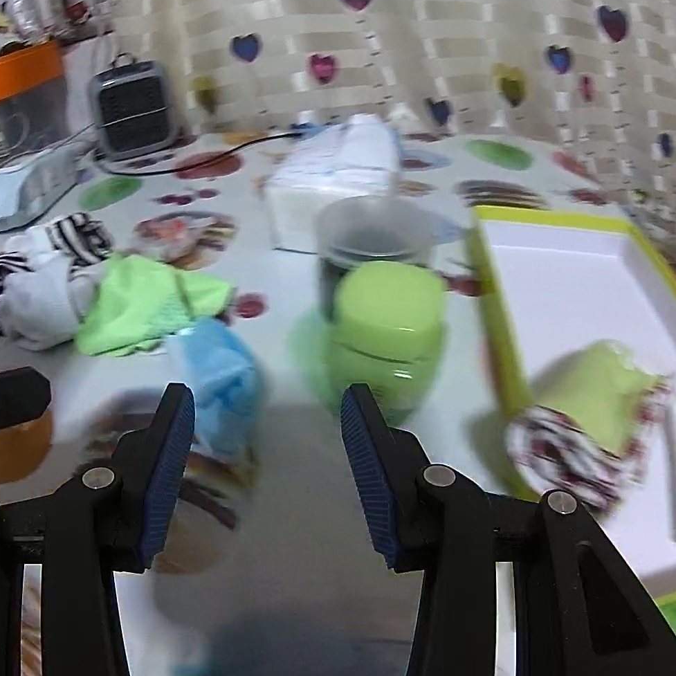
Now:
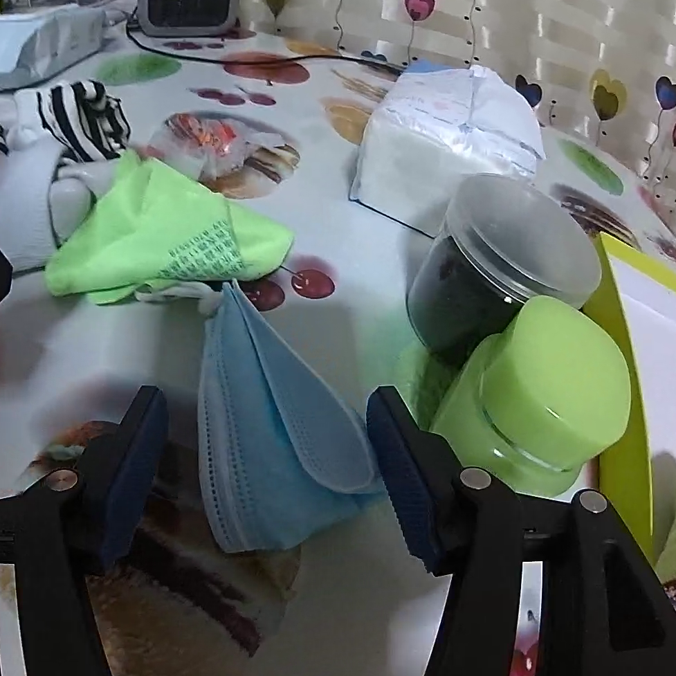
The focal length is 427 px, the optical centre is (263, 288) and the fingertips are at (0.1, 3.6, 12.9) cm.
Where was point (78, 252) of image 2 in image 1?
[96, 322]
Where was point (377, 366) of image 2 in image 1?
[300, 347]
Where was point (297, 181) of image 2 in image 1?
[235, 246]
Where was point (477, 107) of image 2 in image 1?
[337, 154]
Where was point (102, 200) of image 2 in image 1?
[103, 287]
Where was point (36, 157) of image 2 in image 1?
[53, 269]
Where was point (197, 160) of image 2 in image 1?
[160, 248]
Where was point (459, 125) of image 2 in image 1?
[324, 172]
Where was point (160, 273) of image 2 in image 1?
[145, 336]
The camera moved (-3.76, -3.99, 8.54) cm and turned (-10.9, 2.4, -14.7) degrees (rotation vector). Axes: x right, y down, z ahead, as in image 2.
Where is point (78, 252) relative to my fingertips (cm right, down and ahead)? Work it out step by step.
Match in image 1: (96, 322)
Lens distortion: small
Without the rotation = (96, 322) rotated by (10.9, -2.4, 14.7) degrees = (80, 194)
Shift in y = 194 - 252 = -58 px
Pixels from centre = 194 - 288 = -94 px
Depth = (focal length * move down - pixels from centre * move ahead) / shift = (427 * (-3.99) - (-94) * 8.54) / (-58) = (-1703.73 - (-802.76)) / (-58) = -900.97 / (-58) = 15.5 cm
Right of the camera ≈ -7.2 cm
Down from the camera ≈ -1.4 cm
Offset = (right, down, depth) - fingertips = (-7.2, -1.4, 15.5) - (0.1, 3.6, 12.9) = (-7.3, -5.0, 2.6) cm
If I closed now, would that point be between the fingertips? no
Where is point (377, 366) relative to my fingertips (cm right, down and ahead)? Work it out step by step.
Match in image 1: (300, 347)
Lens distortion: small
Without the rotation = (300, 347) rotated by (10.9, -2.4, 14.7) degrees = (276, 271)
Shift in x = 276 - 377 = -101 px
Pixels from centre = 276 - 263 = 13 px
Depth = (focal length * move right - pixels from centre * move ahead) / shift = (427 * (-3.76) - 13 * 8.54) / (-101) = (-1605.52 - 111.02) / (-101) = -1716.54 / (-101) = 17.0 cm
Right of the camera ≈ 4.7 cm
Down from the camera ≈ 3.2 cm
Offset = (right, down, depth) - fingertips = (4.7, 3.2, 17.0) - (0.1, 3.6, 12.9) = (4.6, -0.4, 4.1) cm
If I closed now, would that point be between the fingertips? no
